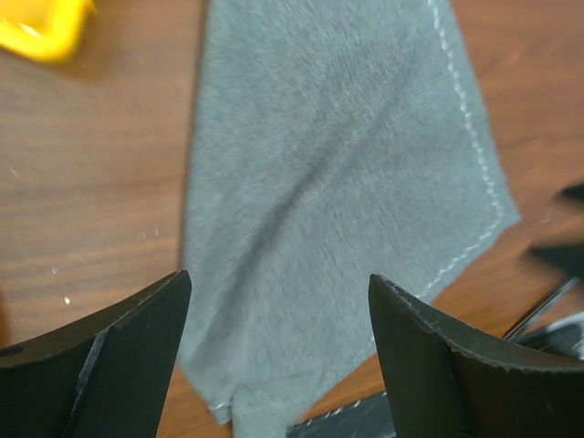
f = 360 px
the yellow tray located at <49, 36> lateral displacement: left: 5.1 inches
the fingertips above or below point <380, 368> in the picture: above
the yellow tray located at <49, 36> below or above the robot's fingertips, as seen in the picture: above
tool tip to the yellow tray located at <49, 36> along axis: 5.0 inches
